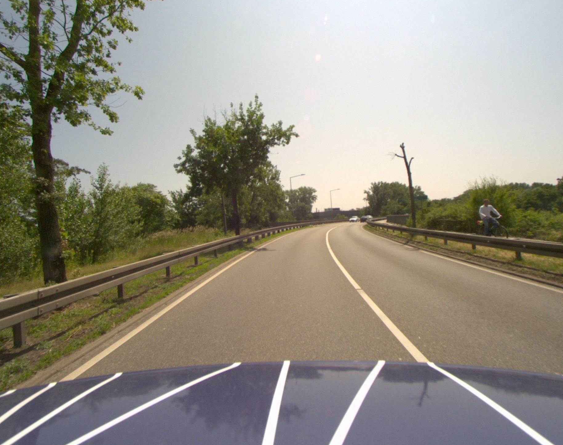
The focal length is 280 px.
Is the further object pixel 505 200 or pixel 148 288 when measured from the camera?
pixel 505 200

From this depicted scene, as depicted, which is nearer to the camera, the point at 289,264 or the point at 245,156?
the point at 289,264

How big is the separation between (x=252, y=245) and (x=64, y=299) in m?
12.4

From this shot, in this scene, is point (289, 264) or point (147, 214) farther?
point (147, 214)

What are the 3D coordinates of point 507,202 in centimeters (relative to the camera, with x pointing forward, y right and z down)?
(1409, 1158, -105)

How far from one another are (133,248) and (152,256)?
5.58m

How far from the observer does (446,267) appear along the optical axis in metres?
8.41

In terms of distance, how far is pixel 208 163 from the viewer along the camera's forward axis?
48.8 feet

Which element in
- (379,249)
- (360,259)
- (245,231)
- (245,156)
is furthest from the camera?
(245,231)

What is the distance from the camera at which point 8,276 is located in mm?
9477

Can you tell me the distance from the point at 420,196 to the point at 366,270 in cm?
1628

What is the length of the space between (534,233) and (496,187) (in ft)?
11.0

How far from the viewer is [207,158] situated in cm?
1392

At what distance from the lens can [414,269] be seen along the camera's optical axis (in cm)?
844

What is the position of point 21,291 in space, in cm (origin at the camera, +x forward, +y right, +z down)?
(784, -713, 188)

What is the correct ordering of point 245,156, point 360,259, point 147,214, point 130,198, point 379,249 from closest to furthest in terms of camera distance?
point 360,259, point 379,249, point 245,156, point 130,198, point 147,214

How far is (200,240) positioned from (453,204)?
1865 centimetres

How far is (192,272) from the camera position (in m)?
8.97

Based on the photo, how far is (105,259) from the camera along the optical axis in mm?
14721

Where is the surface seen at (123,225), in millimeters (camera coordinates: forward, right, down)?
(17372, -9663, 169)

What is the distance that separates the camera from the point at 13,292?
7.69 metres

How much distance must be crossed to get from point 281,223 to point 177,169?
81.0ft

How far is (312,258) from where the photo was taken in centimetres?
1138
